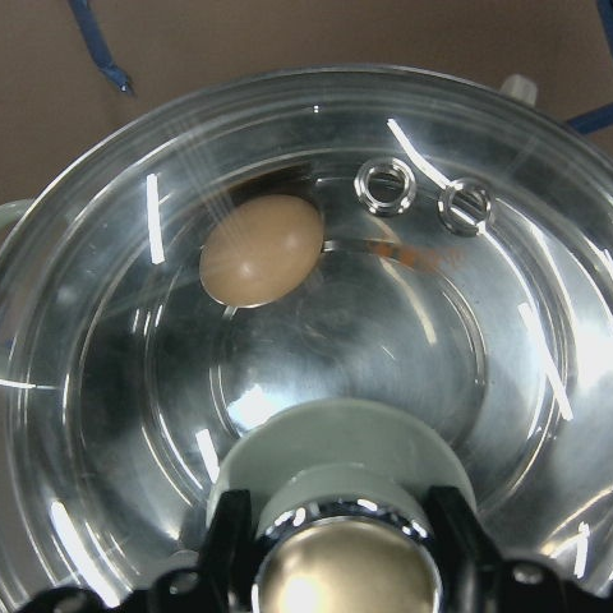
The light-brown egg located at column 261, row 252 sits 24.9 cm from the camera.
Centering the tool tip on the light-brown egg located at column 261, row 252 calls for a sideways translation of 2.6 cm left.
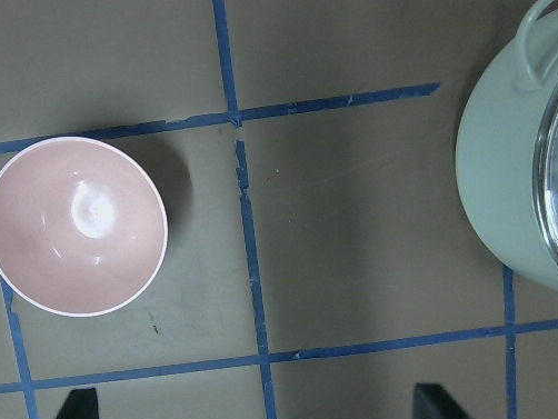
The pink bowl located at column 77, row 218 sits 47.5 cm from the camera.
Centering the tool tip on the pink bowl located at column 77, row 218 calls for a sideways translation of 13.7 cm left.
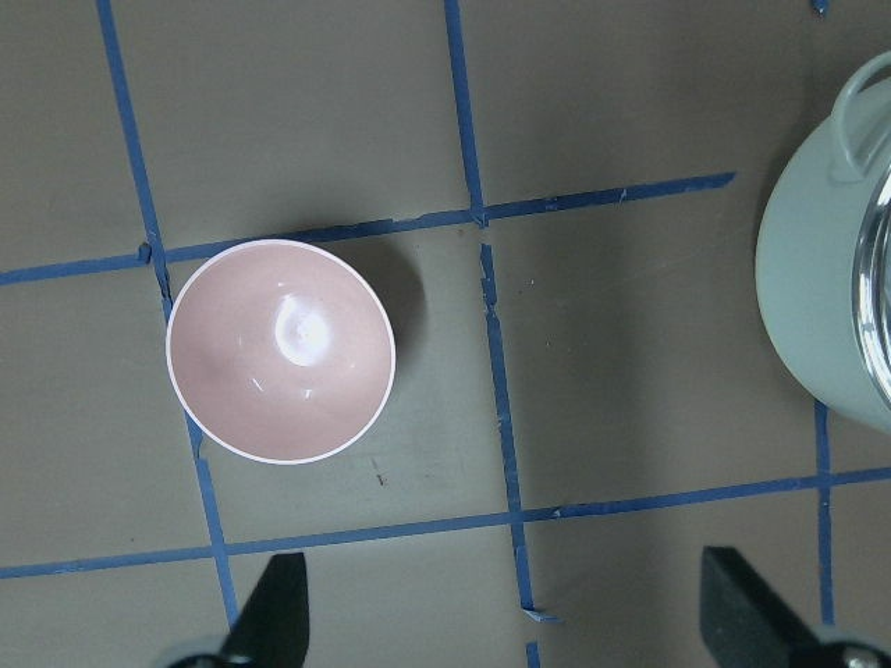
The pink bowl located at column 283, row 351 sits 47.8 cm from the camera.
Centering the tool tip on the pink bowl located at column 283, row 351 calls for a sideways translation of 13.6 cm left.
